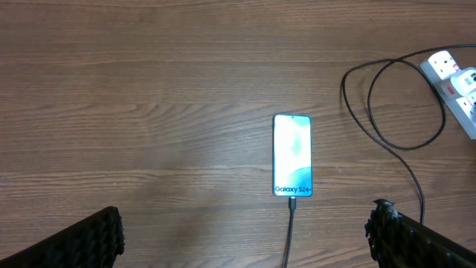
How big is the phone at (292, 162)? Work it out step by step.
Actual size ≈ 15.6 cm
Endpoints: (292, 115), (292, 196)
Size in the image = 196 − 115 = 81 px
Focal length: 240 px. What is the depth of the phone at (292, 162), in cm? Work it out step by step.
Distance = focal length × actual size / size in the image = 240 × 15.6 / 81 = 46.2 cm
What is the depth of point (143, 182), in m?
0.429
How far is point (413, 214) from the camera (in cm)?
48.5
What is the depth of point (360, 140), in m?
0.497
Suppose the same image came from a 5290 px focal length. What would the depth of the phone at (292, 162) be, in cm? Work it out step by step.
Distance = focal length × actual size / size in the image = 5290 × 15.6 / 81 = 1018.8 cm
